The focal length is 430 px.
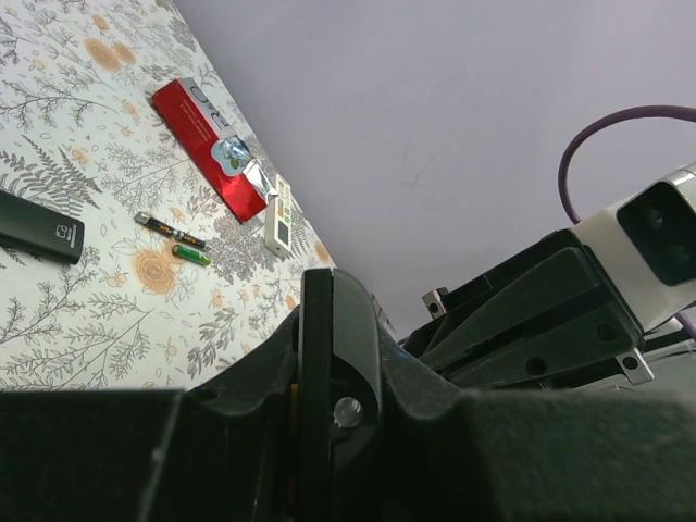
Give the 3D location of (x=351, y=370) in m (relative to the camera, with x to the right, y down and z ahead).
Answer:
(0.002, 0.017, 0.070)

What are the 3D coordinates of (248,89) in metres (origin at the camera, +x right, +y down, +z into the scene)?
(-0.158, -0.304, 0.737)

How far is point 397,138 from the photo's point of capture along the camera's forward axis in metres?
0.710

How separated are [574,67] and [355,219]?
409 mm

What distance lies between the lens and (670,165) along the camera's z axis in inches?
24.89

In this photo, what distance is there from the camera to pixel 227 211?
1.788ft

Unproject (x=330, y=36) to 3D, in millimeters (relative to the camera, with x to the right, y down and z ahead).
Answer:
(-15, -367, 681)

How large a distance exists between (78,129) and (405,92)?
47.8 cm

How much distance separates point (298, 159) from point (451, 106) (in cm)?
27.3

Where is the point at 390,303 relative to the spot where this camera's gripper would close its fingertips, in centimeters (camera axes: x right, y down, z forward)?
(10.1, 5.7, 67.6)

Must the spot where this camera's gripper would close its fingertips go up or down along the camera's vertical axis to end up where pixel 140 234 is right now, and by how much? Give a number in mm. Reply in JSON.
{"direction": "up", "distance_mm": 47}

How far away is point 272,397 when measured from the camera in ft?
0.240

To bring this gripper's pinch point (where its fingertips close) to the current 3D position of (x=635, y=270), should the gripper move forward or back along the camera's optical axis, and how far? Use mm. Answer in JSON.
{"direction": "forward", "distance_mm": 48}

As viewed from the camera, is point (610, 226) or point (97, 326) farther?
point (97, 326)

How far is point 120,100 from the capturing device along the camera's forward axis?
459 millimetres

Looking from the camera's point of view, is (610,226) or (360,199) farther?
(360,199)

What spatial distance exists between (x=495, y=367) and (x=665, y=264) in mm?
88

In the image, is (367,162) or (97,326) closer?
(97,326)

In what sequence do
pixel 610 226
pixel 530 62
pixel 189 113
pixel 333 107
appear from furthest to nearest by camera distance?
1. pixel 333 107
2. pixel 530 62
3. pixel 189 113
4. pixel 610 226

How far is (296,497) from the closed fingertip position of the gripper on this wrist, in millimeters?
78

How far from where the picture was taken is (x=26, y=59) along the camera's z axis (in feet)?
1.239

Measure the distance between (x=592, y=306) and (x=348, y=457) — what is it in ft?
0.539

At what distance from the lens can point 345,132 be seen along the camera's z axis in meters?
0.726

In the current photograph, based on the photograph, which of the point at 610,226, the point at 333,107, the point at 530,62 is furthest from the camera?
the point at 333,107

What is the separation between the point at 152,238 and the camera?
41.4cm

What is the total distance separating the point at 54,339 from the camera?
29.3 cm

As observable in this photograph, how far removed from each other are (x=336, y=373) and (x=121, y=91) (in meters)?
0.510
